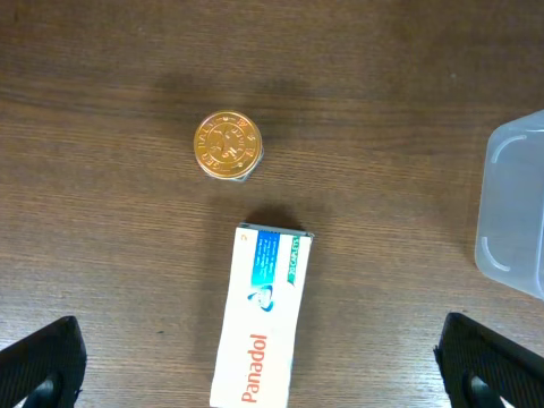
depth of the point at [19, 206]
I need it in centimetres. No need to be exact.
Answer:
26 centimetres.
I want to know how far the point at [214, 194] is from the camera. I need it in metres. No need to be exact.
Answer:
0.26 metres.
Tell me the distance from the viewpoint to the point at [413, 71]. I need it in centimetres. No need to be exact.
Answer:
27 centimetres.
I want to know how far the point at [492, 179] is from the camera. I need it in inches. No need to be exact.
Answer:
11 inches.
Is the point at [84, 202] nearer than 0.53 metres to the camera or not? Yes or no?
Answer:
Yes.
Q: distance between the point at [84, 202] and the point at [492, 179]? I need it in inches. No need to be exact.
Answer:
12 inches.
